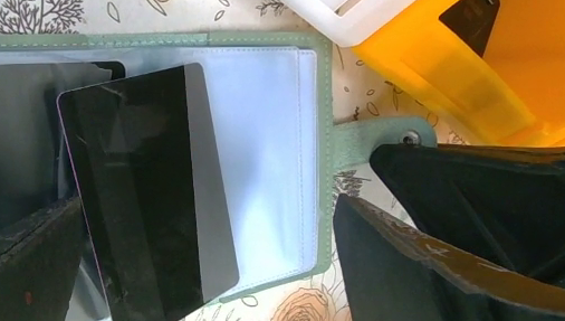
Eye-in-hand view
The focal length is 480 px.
Input: If you stretched a string from the spot at pixel (x=389, y=7) straight to the spot at pixel (x=168, y=115), how long would it be (centimeters)?
Output: Best guess: 8 cm.
Input: Depth of the spot at pixel (x=216, y=18) from the viewer (centimeters)?
Output: It's roughly 18 cm from the lens.
Input: Between the spot at pixel (x=9, y=237) and the spot at pixel (x=216, y=18), what's the distance (centimeters)?
Output: Somewhere around 11 cm.
Input: Checking: how far is the spot at pixel (x=229, y=103) from my camera right now (centimeters)?
Output: 18 cm from the camera.
Input: Please determine how far apart the spot at pixel (x=424, y=116) and the spot at pixel (x=51, y=71) are. In centimeters, please.
Output: 19 cm
Input: In this image, which is closer: the spot at pixel (x=51, y=71) or the spot at pixel (x=9, y=237)?
Output: It's the spot at pixel (x=9, y=237).
